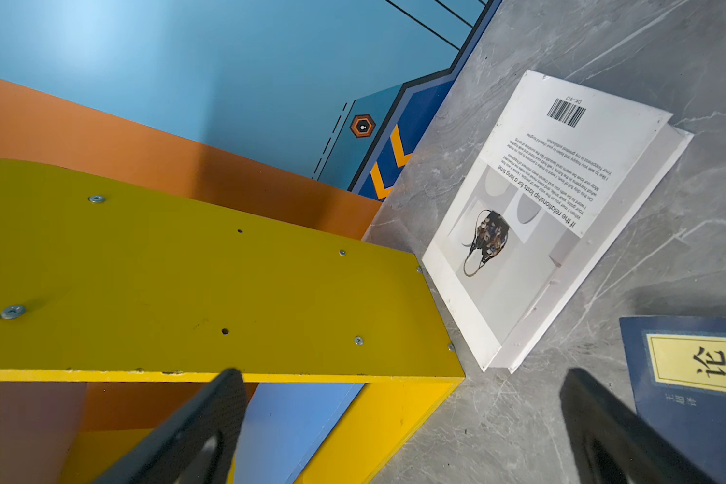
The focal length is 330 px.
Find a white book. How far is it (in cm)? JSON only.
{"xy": [577, 154], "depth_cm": 29.3}
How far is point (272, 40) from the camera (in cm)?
48.2
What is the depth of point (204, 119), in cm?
52.1
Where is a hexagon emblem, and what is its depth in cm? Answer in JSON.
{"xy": [362, 124], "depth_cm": 59.5}
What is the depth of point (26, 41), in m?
0.412
